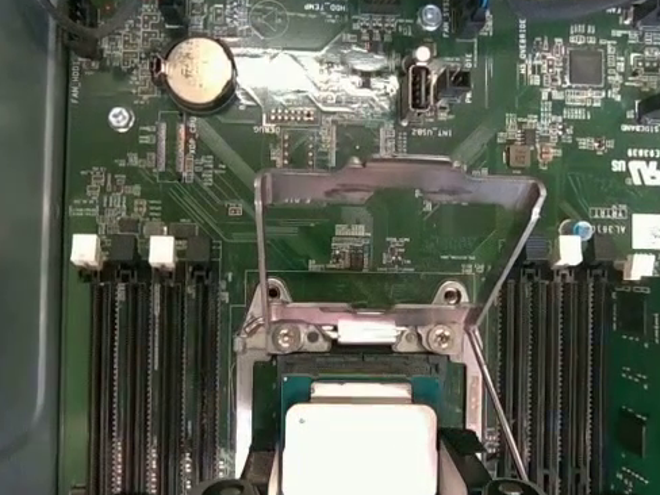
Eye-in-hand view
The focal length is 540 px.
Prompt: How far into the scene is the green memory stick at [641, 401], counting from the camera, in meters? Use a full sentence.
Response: From the lens, the green memory stick at [641, 401] is about 0.152 meters away.

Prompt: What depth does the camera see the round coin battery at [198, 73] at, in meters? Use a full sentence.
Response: Relative to the camera, the round coin battery at [198, 73] sits at a depth of 0.160 meters.

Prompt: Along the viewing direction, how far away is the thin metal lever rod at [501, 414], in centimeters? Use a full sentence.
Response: The estimated depth of the thin metal lever rod at [501, 414] from the camera is 16.8 centimeters.

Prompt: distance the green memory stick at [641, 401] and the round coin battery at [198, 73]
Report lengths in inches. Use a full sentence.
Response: The distance of the green memory stick at [641, 401] from the round coin battery at [198, 73] is about 6.3 inches.

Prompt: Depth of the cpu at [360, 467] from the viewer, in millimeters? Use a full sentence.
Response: Along the camera's viewing axis, the cpu at [360, 467] is 150 millimeters out.

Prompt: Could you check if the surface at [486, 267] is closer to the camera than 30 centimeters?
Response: yes

